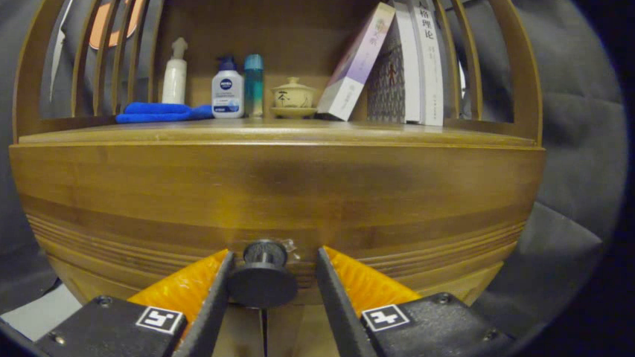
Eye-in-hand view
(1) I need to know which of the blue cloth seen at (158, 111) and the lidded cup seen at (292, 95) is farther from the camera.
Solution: lidded cup
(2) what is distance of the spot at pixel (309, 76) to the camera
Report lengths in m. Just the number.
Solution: 0.467
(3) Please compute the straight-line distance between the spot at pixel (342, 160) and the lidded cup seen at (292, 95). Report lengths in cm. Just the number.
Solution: 30.2
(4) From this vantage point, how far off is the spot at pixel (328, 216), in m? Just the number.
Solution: 0.147
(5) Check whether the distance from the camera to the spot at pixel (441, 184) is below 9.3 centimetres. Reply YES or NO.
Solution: NO
